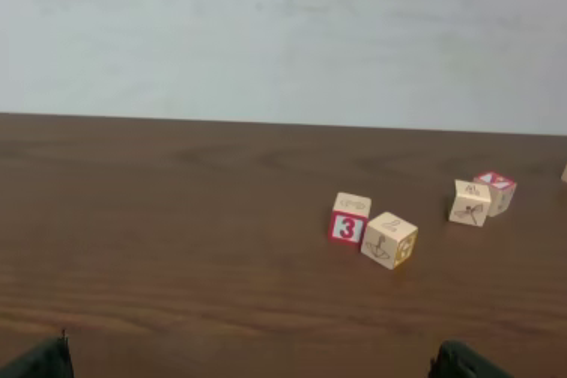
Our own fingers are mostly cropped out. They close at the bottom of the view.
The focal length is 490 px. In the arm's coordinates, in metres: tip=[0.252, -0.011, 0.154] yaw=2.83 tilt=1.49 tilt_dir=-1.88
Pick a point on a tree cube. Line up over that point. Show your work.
Tree cube: at (388, 241)
Going straight down, the gripper lands: below the picture
Offset right in the picture ≈ 0.115 m
Offset up in the picture ≈ 0.242 m
Picture right, in the arm's axes = (cos(yaw), sin(yaw)) = (cos(2.83), sin(2.83)) = (-0.952, 0.307)
Picture up, in the arm's axes = (-sin(yaw), cos(yaw)) = (-0.307, -0.952)
Move = offset right · picture right + offset up · picture up = 0.115 · (-0.952, 0.307) + 0.242 · (-0.307, -0.952) = (-0.184, -0.195) m
Goal = tip + move = (0.252, -0.011) + (-0.184, -0.195) = (0.068, -0.206) m
Length of the move = √((-0.184)² + (-0.195)²) = 0.268 m
Lined up before moving (within 0.02 m)? 0.268 ≥ 0.02, so no
